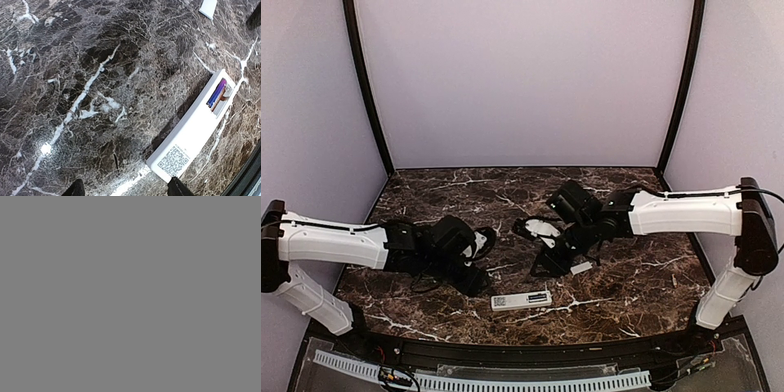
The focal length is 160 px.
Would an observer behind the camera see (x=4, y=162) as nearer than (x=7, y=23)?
Yes

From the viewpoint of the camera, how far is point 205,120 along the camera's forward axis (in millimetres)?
159

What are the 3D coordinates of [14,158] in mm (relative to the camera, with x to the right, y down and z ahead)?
(-133, 70, 140)

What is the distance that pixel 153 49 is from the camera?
0.605 feet

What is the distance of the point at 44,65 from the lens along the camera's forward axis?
16.2cm

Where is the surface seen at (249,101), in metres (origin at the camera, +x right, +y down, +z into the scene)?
(0.184, 0.004, 0.199)

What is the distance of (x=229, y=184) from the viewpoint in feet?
0.57

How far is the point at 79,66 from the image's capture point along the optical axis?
16.8 cm

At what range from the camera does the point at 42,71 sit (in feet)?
0.53

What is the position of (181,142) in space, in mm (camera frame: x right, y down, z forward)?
(52, 45, 150)

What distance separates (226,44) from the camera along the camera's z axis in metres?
0.21

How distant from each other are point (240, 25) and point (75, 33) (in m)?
0.28

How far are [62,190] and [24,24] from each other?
0.698 ft

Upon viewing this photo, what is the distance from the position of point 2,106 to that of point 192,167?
0.24 metres

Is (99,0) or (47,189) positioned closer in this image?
(47,189)

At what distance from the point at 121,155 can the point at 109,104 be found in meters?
0.06

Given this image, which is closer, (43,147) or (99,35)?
(43,147)

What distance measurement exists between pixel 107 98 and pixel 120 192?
0.11 meters

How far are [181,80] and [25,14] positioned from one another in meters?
0.23

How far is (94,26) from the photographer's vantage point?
17.8 centimetres

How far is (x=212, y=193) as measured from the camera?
16.9 cm
